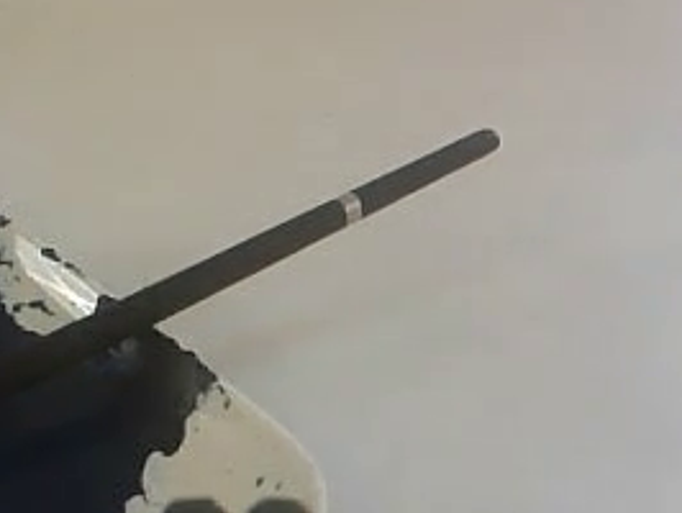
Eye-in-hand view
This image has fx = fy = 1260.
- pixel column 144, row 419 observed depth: 35.5 cm
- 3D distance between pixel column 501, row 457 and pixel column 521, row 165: 16.2 cm
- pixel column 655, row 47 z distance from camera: 57.2 cm
